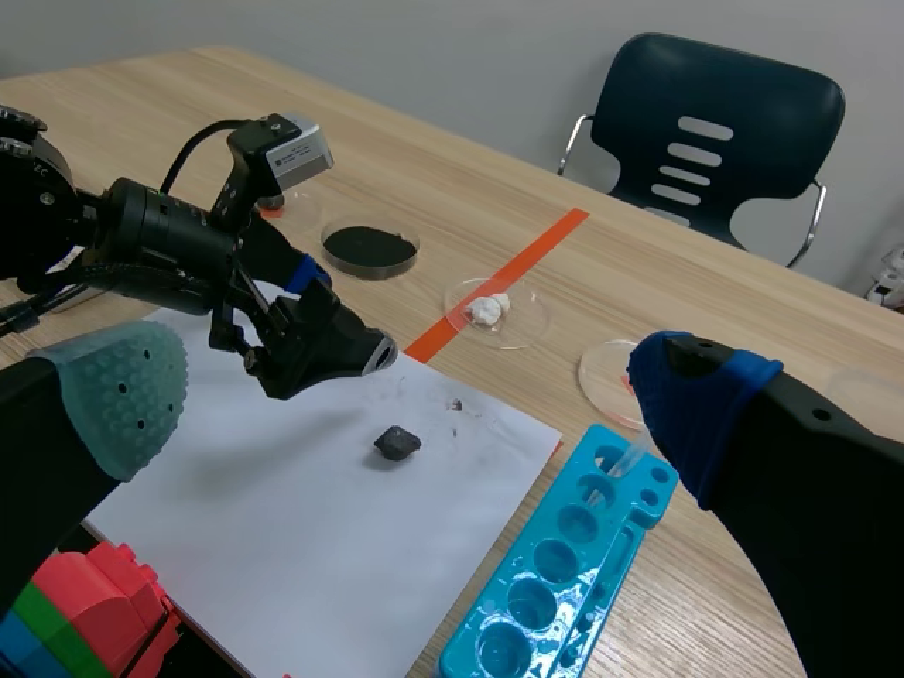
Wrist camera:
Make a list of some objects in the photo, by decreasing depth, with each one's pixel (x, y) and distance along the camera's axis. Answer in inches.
- dark blue chair: [697, 132], 38.8 in
- clear petri dish: [298, 209], 21.5 in
- clear petri dish: [366, 246], 20.2 in
- clear petri dish: [528, 318], 18.7 in
- white powder chunk: [483, 311], 17.8 in
- clear petri dish: [602, 369], 17.3 in
- orange tape strip: [432, 341], 17.2 in
- black rock: [397, 444], 13.3 in
- white paper sheet: [329, 530], 12.1 in
- blue plastic tube rack: [543, 612], 9.5 in
- red plastic block: [112, 601], 8.3 in

